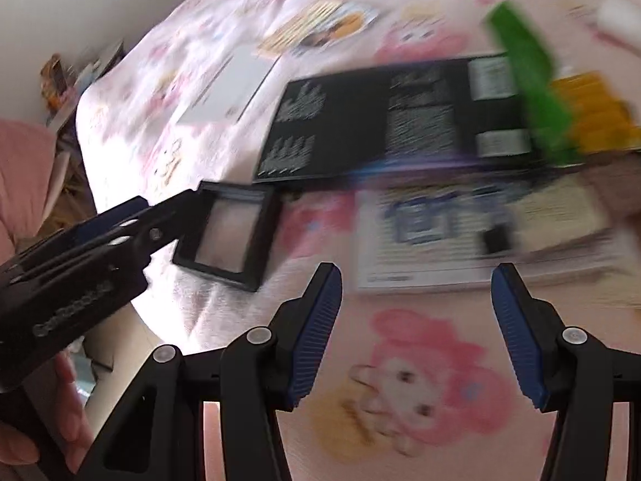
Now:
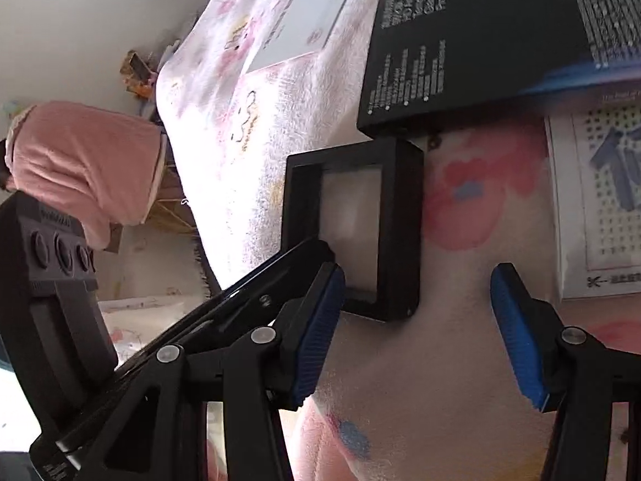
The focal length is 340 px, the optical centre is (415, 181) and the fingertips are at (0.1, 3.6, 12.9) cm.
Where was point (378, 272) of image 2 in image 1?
[243, 262]
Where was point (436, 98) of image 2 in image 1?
[299, 171]
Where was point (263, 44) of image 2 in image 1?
[191, 104]
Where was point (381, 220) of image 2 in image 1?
[252, 234]
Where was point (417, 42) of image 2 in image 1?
[298, 134]
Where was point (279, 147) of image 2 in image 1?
[195, 186]
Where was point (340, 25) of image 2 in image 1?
[251, 108]
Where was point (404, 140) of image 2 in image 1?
[279, 192]
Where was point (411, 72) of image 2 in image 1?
[290, 153]
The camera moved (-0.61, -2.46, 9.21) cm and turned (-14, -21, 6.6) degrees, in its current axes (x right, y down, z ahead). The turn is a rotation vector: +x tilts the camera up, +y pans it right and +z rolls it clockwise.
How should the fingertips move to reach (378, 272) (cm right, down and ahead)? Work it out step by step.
Match in image 1: (243, 262)
Lens distortion: too large to triangulate
Depth by eye ~ 11.9 cm
Right of the camera = (x - centre x) * depth / focal length = (378 - 415) * 11.9 / 340 = -1.3 cm
Down from the camera = (y - centre y) * depth / focal length = (272 - 181) * 11.9 / 340 = 3.2 cm
From the fingertips = (right, down, depth) - fingertips = (-1.3, 3.2, 11.9) - (0.1, 3.6, 12.9) = (-1.4, -0.4, -1.0) cm
Between the fingers? yes
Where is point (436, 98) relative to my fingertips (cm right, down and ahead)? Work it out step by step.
Match in image 1: (299, 171)
Lens distortion: too large to triangulate
Depth by eye ~ 12.2 cm
Right of the camera = (x - centre x) * depth / focal length = (436 - 415) * 12.2 / 340 = 0.8 cm
Down from the camera = (y - centre y) * depth / focal length = (98 - 181) * 12.2 / 340 = -3.0 cm
From the fingertips = (right, down, depth) - fingertips = (0.8, -3.0, 12.2) - (0.1, 3.6, 12.9) = (0.7, -6.6, -0.7) cm
Between the fingers? no
